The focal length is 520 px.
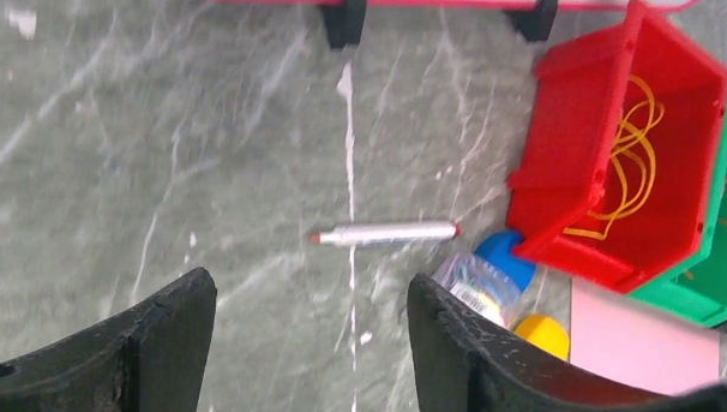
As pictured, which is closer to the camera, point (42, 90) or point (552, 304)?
point (42, 90)

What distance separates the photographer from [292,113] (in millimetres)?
313

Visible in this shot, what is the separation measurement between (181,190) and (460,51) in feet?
0.721

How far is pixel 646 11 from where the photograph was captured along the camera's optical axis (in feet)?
1.150

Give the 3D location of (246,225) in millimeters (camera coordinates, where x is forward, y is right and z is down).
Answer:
(298, -69, 11)

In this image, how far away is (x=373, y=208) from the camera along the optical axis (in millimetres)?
341

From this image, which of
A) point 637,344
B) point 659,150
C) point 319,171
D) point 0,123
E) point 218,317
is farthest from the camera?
point 637,344

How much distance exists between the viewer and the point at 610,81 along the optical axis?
34.5 centimetres

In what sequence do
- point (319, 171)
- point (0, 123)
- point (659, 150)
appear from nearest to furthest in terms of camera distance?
point (0, 123)
point (319, 171)
point (659, 150)

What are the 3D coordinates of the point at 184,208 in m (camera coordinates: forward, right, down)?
(0.281, -0.100, 0.001)

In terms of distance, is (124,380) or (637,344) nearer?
(124,380)

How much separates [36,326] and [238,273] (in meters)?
0.105

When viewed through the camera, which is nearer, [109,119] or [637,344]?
[109,119]

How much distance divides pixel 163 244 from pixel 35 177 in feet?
0.232

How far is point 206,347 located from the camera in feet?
0.450

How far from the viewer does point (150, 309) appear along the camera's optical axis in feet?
0.342

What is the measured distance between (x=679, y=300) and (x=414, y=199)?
250 millimetres

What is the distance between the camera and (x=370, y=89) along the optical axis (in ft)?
1.117

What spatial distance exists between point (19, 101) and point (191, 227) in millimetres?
104

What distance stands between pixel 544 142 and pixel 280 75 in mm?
198

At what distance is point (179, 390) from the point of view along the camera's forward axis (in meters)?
0.111

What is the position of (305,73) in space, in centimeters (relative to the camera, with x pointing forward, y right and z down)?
(31.8, -3.6, -8.1)

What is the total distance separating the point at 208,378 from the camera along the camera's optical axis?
0.938 feet
